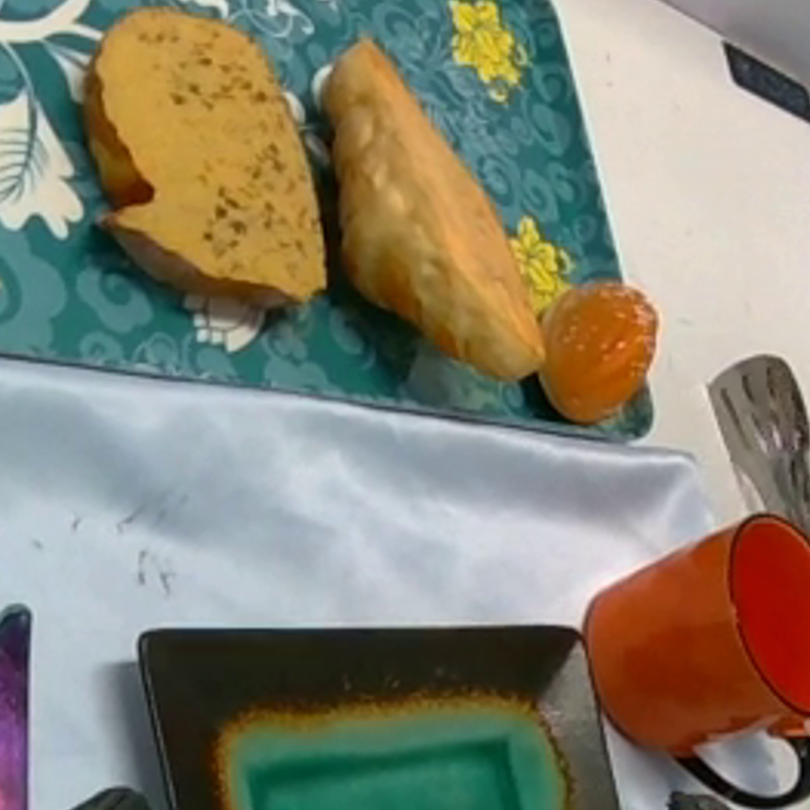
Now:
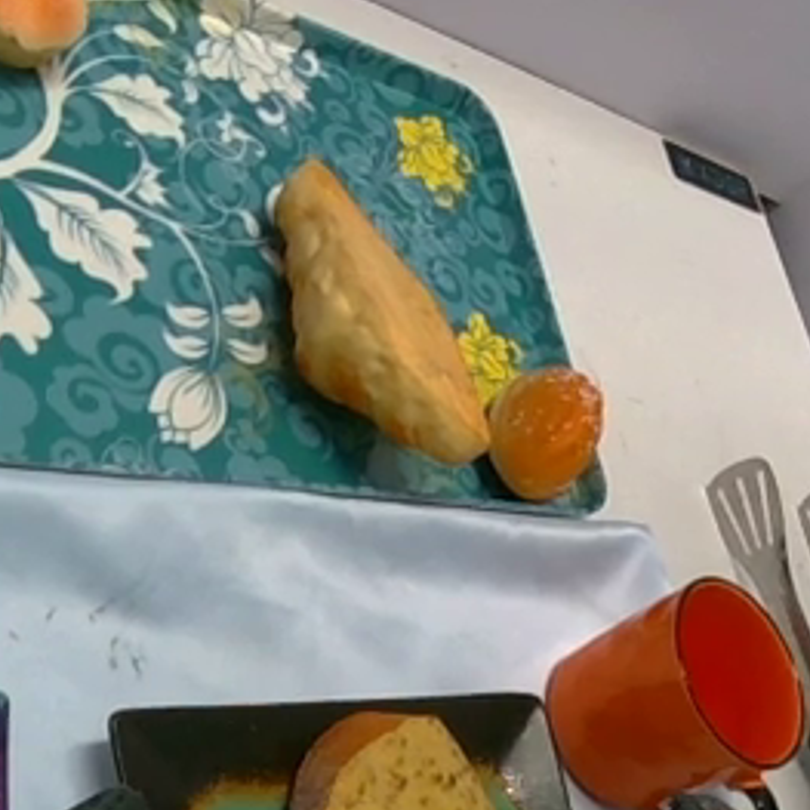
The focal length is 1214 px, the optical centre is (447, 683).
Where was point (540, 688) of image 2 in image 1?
[579, 621]
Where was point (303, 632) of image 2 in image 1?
[340, 553]
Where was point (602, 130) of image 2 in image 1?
[661, 27]
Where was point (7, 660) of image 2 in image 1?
[30, 571]
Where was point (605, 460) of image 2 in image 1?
[652, 382]
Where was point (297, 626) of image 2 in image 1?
[333, 546]
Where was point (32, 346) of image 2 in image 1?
[62, 230]
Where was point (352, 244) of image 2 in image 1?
[406, 135]
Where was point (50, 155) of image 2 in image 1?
[85, 19]
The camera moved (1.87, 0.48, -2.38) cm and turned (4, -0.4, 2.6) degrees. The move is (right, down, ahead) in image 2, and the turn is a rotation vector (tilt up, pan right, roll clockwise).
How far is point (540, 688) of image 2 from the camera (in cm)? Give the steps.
Match in image 1: (579, 621)
Lens distortion: small
Without the rotation = (579, 621) rotated by (-4, 0.4, -2.6) degrees = (586, 700)
Parallax in x = 586 - 540 = 46 px
Pixels from centre = 586 - 447 = 139 px
Depth = (focal length · move right - pixels from centre · move ahead) / parallax = (1214 · 1.87 - 139 · (-2.38)) / 46 = (2270.18 - (-330.82)) / 46 = 2601 / 46 = 56.5 cm
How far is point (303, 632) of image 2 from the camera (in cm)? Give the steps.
Match in image 1: (340, 553)
Lens distortion: small
Without the rotation = (340, 553) rotated by (-4, 0.4, -2.6) degrees = (345, 643)
Parallax in x = 345 - 303 = 42 px
Pixels from centre = 345 - 447 = -102 px
Depth = (focal length · move right - pixels from centre · move ahead) / parallax = (1214 · 1.87 - (-102) · (-2.38)) / 42 = (2270.18 - 242.76) / 42 = 2027.42 / 42 = 48.3 cm
